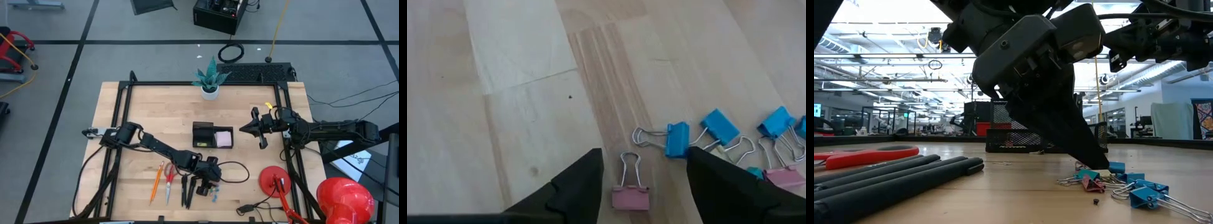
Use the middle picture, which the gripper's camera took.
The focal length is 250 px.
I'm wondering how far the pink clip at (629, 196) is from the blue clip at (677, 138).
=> 3.3 cm
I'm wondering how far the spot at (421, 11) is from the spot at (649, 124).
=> 13.1 cm
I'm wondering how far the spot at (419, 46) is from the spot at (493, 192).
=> 8.2 cm
